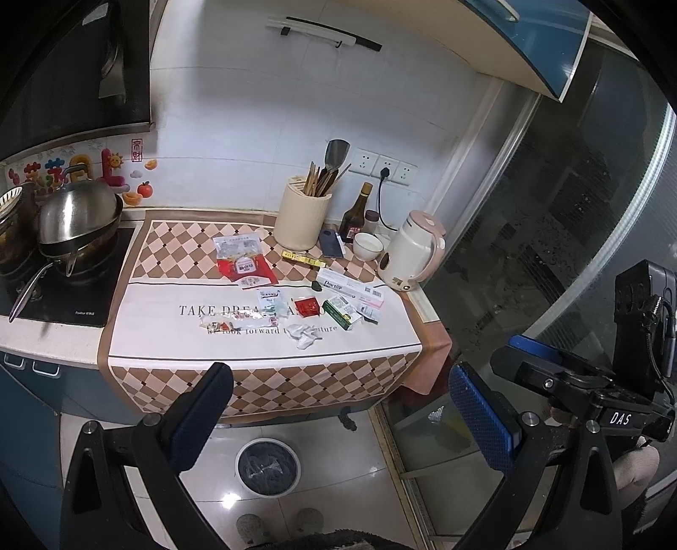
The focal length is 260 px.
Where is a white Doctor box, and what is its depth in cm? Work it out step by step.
Pixel: (350, 288)
Edge pixels: (317, 274), (383, 302)
Size in pixels = sqrt((383 - 317)**2 + (302 - 274)**2) = 72 px
Physical size ~ 21.1 cm
Depth = focal length * physical size / size in pixels = 260 * 21.1 / 72 = 76.2 cm
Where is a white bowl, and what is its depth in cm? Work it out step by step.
Pixel: (366, 246)
Edge pixels: (353, 240), (380, 254)
Size in pixels = sqrt((380 - 353)**2 + (254 - 240)**2) = 30 px
Physical size ~ 10.5 cm
Depth = focal length * physical size / size in pixels = 260 * 10.5 / 30 = 91.0 cm
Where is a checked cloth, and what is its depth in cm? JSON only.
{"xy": [262, 381], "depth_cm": 56.8}
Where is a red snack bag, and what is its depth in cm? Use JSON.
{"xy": [244, 266], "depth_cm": 71.9}
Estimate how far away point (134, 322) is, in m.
0.472
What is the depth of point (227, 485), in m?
0.758
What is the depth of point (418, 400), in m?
1.039
